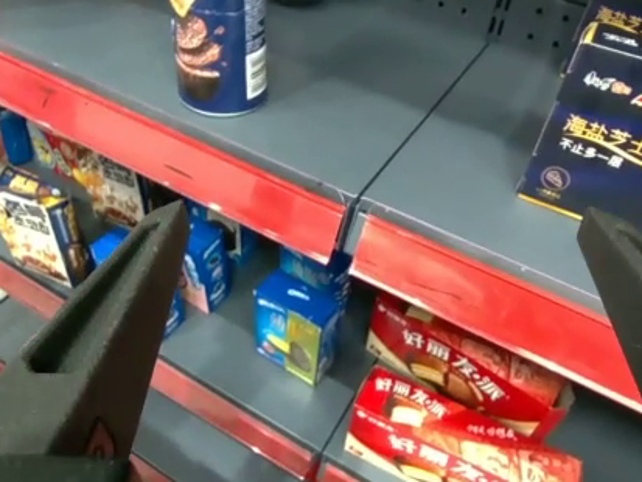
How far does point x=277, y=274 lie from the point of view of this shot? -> 0.602 metres, roughly.
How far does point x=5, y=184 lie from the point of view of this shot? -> 0.671 metres, roughly.
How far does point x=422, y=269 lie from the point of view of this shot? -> 0.287 metres, roughly.
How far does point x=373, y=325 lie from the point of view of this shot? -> 0.644 metres, roughly.
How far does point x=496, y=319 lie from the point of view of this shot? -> 0.276 metres, roughly.
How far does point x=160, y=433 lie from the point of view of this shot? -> 0.845 metres, roughly.
